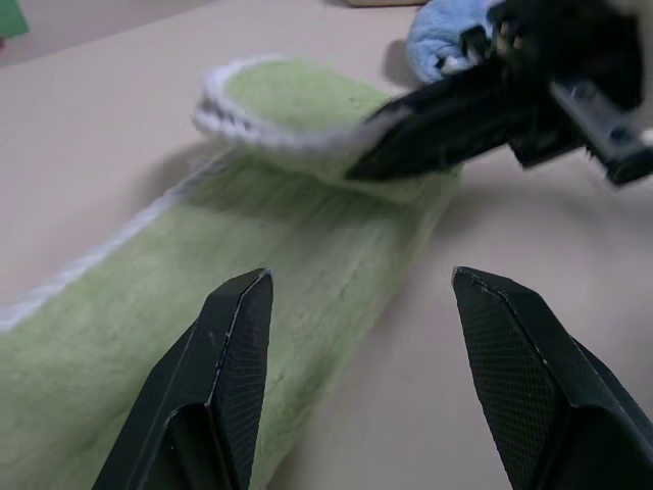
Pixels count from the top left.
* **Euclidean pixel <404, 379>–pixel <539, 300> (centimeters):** 8
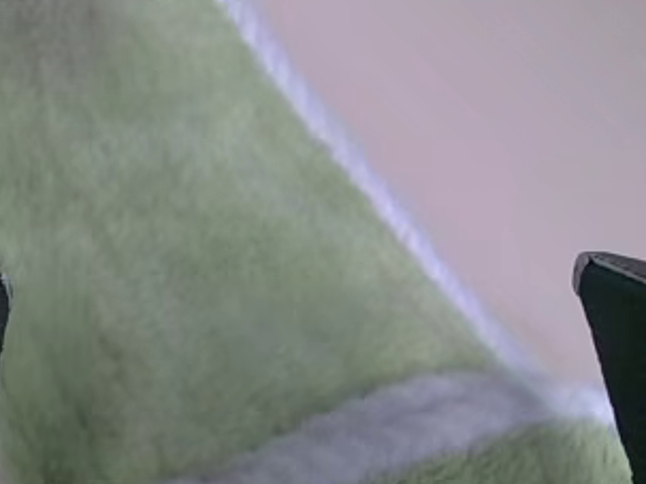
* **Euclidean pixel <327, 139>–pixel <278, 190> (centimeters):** 3
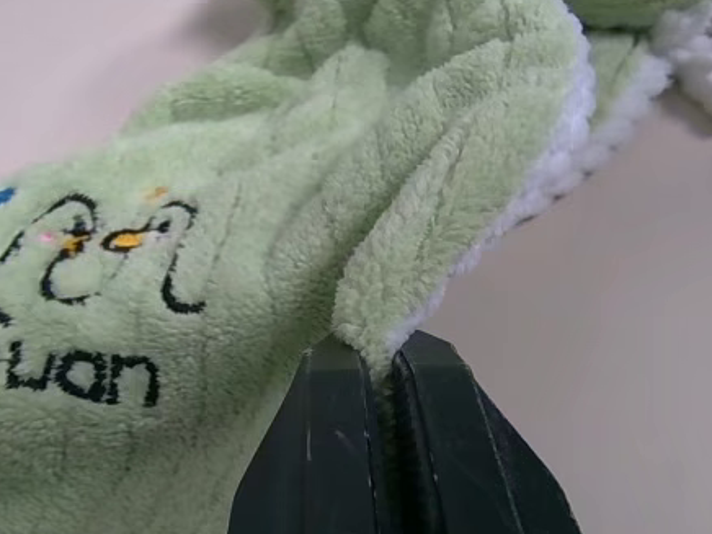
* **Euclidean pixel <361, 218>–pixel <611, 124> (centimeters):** 8
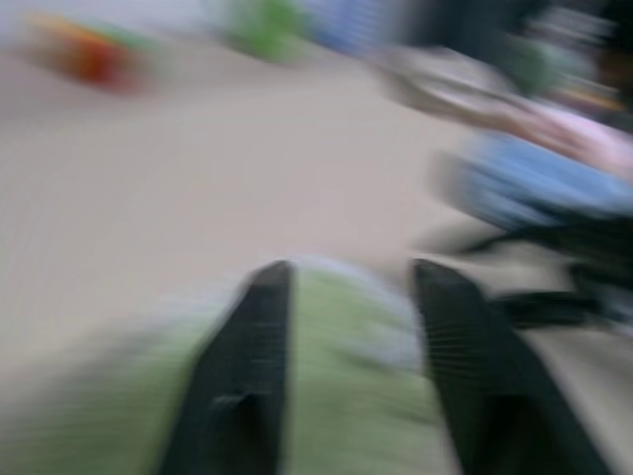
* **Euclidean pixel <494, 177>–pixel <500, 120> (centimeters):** 24
